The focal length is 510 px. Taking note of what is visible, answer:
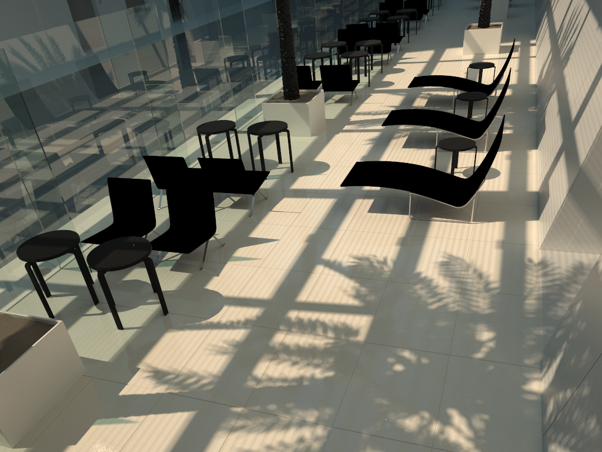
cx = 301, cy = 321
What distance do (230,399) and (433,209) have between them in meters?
4.31

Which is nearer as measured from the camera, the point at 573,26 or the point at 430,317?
the point at 430,317

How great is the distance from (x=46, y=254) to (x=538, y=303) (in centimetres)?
529

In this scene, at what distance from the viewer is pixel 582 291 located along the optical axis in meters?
4.17

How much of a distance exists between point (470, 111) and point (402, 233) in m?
4.46

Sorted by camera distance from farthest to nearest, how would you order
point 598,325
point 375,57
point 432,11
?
point 432,11 > point 375,57 > point 598,325

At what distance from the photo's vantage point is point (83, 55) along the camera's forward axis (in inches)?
267

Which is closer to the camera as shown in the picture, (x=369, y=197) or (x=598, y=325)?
(x=598, y=325)

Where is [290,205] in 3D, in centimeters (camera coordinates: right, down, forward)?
(-17, -178, 785)

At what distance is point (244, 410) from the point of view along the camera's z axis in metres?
4.53

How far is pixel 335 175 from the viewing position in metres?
8.62

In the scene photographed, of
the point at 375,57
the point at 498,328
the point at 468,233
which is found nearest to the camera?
the point at 498,328

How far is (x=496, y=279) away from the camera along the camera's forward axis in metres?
5.78

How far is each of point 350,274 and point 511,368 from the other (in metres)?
2.22

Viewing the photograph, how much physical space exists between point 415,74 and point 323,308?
35.0 ft

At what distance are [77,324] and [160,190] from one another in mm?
3684

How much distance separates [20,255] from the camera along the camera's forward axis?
5.62m

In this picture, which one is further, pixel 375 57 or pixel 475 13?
pixel 475 13

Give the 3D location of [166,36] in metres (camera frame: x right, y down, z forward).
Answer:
(-2.19, -4.63, 8.32)

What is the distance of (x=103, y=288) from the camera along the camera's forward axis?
535cm

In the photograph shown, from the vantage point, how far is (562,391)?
12.8 feet

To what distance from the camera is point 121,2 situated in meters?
23.6

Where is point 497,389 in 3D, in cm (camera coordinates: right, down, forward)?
(170, 59, 445)
